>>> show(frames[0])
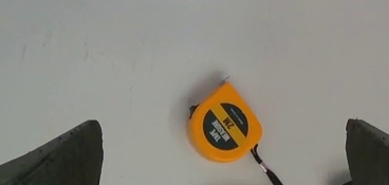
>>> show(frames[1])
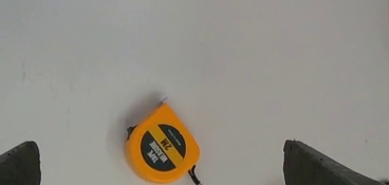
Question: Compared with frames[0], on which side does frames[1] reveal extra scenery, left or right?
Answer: Right.

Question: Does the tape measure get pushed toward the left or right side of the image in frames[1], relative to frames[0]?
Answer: Left.

